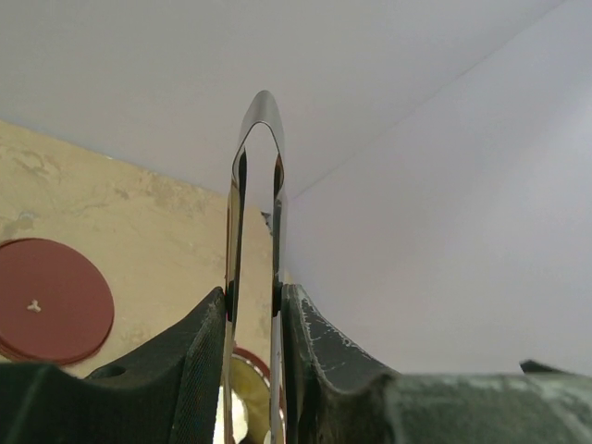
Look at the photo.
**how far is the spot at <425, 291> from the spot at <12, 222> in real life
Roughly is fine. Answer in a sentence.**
It comes to 27 inches.

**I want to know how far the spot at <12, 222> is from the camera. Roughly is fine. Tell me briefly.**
Maybe 16 inches.

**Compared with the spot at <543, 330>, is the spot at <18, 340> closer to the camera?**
Yes.

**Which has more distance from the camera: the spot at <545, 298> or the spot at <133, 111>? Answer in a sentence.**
That would be the spot at <545, 298>.

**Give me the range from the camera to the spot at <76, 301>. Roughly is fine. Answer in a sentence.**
It's 16 inches away.

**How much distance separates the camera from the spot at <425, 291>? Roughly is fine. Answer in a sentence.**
I'd say 31 inches.

